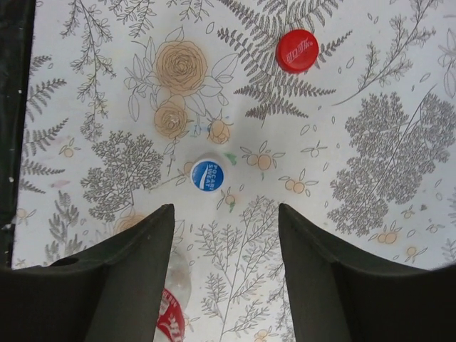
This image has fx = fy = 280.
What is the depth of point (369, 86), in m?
0.21
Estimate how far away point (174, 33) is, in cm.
20.8
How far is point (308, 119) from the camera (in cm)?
22.1
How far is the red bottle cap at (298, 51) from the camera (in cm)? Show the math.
Physical size ~ 3.0 cm
Opposite edges: (276, 51), (318, 51)
Apparent size = 318 - 276 = 42 px
Depth = focal length * physical size / apparent size = 280 * 3.0 / 42 = 20.0 cm
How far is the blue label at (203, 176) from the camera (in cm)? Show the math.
Physical size ~ 2.4 cm
Opposite edges: (192, 176), (223, 176)
Apparent size = 223 - 192 = 31 px
Depth = focal length * physical size / apparent size = 280 * 2.4 / 31 = 21.7 cm
